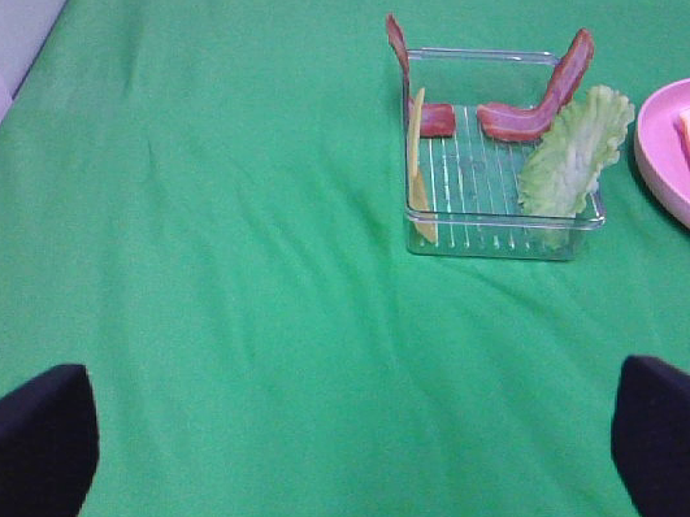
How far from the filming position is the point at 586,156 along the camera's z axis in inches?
17.59

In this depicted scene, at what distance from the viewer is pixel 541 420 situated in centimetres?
38.6

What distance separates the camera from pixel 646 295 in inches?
17.47

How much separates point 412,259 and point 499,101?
0.199 m

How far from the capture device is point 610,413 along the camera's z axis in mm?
389

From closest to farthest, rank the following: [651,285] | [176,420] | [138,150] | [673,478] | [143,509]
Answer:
[673,478] → [143,509] → [176,420] → [651,285] → [138,150]

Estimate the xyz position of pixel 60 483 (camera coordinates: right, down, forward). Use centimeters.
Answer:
(-4.7, 3.7, 10.8)

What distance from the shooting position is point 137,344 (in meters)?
0.409

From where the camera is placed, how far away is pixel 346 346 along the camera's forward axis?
1.352 feet

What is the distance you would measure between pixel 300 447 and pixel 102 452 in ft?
0.363

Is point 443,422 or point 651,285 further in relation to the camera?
point 651,285

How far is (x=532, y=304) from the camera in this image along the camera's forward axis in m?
0.436

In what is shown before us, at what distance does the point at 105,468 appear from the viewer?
1.190ft

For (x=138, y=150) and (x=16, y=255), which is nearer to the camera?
(x=16, y=255)

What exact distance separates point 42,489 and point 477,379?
1.073 ft

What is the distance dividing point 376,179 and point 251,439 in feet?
0.739

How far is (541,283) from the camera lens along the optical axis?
0.447 metres

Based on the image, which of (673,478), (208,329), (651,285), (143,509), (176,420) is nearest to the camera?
(673,478)

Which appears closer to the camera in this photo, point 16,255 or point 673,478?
point 673,478

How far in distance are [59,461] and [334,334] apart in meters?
0.313

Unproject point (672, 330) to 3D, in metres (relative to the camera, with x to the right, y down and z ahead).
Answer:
(0.217, 0.048, 0.427)

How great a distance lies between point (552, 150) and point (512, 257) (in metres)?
0.091

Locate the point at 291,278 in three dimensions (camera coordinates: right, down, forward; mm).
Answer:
(-37, 14, 444)
